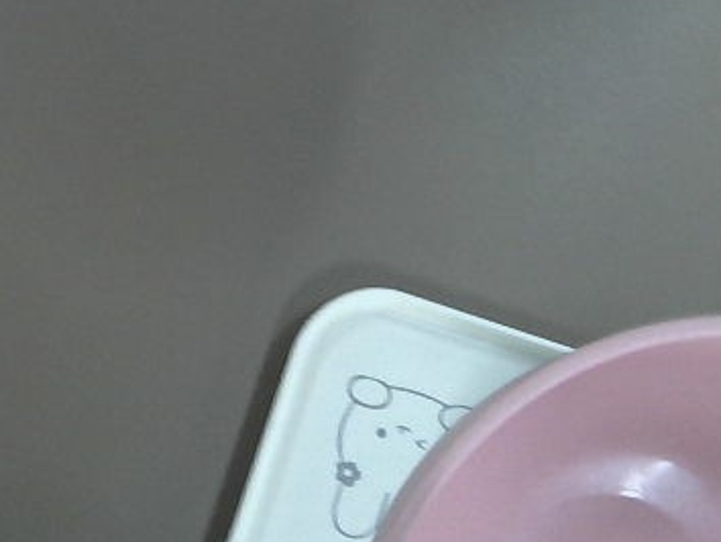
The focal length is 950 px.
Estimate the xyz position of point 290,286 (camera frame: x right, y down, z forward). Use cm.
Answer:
(-2.8, 0.6, 37.6)

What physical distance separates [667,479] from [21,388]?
234 mm

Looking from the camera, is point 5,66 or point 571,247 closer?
point 5,66

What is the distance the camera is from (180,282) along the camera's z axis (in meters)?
0.364

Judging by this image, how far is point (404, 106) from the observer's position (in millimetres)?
390

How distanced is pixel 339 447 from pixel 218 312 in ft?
0.236

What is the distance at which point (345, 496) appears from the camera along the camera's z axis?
1.251 ft

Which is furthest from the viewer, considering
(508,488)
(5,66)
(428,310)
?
(428,310)

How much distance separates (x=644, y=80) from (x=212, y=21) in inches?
7.46

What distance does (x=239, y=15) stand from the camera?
1.214 ft

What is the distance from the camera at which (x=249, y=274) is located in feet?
1.220

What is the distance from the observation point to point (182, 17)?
0.364 m

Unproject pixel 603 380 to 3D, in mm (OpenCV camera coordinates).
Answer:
(48, 22, 196)

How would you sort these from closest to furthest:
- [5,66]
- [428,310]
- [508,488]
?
1. [508,488]
2. [5,66]
3. [428,310]

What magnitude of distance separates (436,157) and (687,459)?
205mm

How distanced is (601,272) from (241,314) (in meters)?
0.156

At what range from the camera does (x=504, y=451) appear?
20.2 cm

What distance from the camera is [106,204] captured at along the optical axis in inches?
14.01

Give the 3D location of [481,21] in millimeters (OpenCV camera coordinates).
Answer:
(51, -105, 399)

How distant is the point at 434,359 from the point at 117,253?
0.135 metres

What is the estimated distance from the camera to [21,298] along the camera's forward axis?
34.7 centimetres

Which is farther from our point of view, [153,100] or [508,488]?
[153,100]

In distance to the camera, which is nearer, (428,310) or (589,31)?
(428,310)
